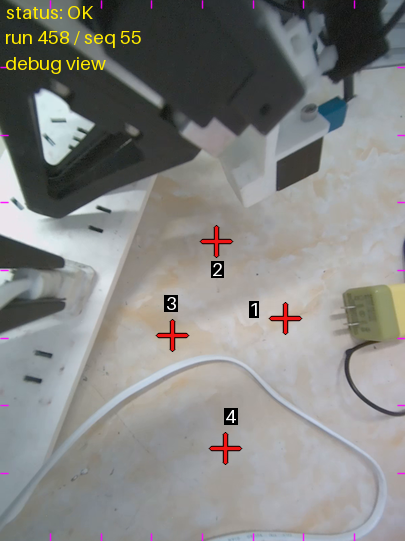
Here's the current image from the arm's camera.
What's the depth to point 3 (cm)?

about 14.7 cm

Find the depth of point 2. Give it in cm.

about 16.8 cm

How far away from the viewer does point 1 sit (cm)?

about 16.9 cm

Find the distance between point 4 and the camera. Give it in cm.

about 14.1 cm

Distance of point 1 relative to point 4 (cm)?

about 9.4 cm

